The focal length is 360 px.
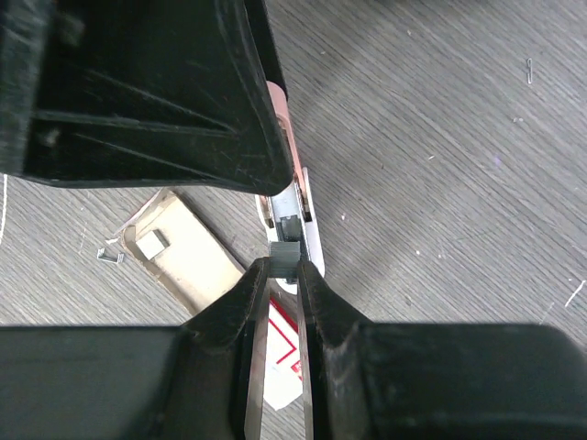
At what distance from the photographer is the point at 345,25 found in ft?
0.620

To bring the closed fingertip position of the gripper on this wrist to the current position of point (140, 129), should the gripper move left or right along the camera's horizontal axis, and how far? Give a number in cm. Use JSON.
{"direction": "left", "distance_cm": 3.6}

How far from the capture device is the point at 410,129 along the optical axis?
190 millimetres

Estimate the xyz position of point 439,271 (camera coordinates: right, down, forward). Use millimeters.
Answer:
(82, 26, 195)

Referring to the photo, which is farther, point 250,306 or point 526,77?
point 526,77

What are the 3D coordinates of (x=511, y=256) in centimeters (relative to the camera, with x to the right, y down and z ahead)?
(11.9, 1.7, 19.1)

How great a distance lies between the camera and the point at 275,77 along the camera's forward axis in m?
0.135

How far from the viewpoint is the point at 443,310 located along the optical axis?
0.644 feet

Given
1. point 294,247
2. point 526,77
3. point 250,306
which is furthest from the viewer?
point 526,77

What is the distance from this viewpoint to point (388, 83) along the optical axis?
0.190 metres

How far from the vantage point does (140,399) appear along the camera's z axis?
3.0cm

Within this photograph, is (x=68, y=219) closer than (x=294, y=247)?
No

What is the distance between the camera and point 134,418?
29 mm

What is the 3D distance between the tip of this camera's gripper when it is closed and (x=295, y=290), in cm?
4.8

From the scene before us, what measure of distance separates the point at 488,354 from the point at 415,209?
0.170 metres

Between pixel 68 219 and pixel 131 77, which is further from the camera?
pixel 68 219

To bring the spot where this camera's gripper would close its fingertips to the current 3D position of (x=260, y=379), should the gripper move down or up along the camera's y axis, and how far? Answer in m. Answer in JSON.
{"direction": "down", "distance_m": 0.025}

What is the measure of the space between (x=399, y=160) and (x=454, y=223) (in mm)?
45

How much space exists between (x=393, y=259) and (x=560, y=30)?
14.3 centimetres

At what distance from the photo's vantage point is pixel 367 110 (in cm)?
19.1

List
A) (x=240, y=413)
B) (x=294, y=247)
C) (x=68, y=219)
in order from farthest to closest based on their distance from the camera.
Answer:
(x=68, y=219)
(x=294, y=247)
(x=240, y=413)

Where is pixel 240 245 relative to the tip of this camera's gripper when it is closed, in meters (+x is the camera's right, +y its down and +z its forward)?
(-0.025, -0.006, 0.053)

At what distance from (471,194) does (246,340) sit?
16.5 cm

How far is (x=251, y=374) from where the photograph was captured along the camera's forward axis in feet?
0.240

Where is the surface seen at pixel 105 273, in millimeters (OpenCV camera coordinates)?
(-107, 29, 210)

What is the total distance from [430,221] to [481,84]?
76 millimetres

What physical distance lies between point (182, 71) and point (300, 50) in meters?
0.130
